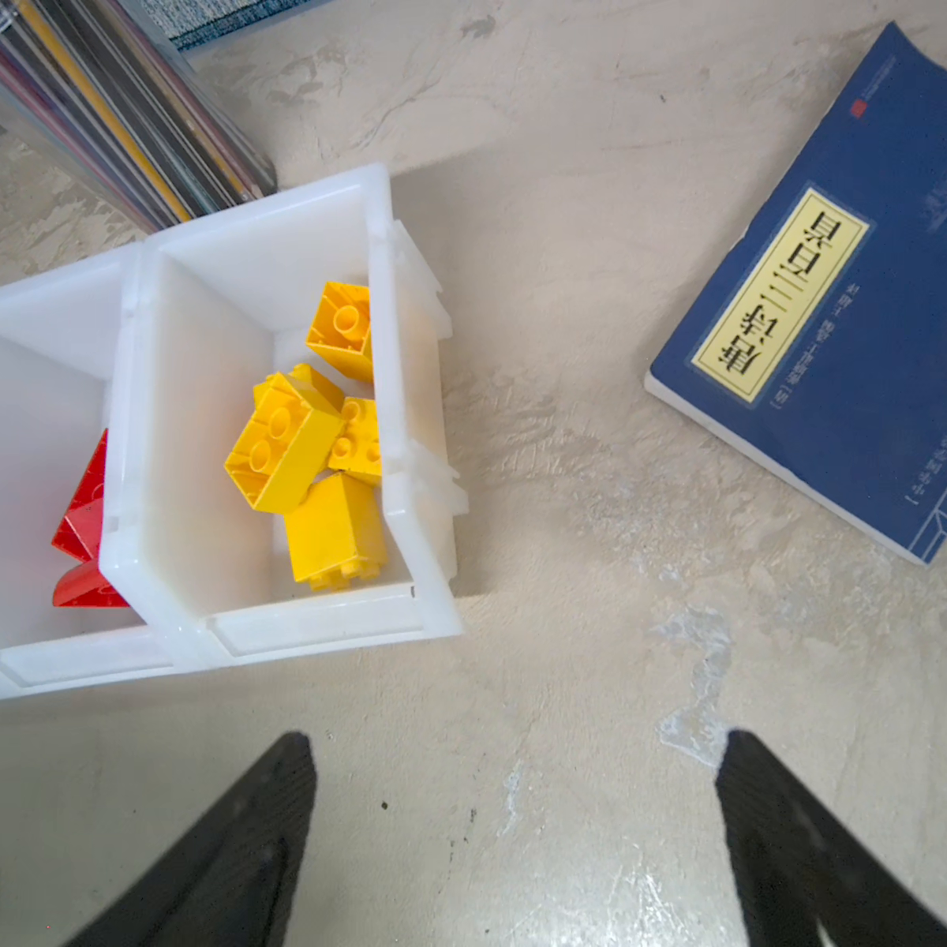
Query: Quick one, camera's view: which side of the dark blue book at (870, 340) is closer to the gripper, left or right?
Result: left
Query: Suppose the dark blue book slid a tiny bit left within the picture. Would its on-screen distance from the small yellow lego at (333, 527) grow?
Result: no
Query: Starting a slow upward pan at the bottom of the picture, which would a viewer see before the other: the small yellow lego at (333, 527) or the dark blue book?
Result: the small yellow lego
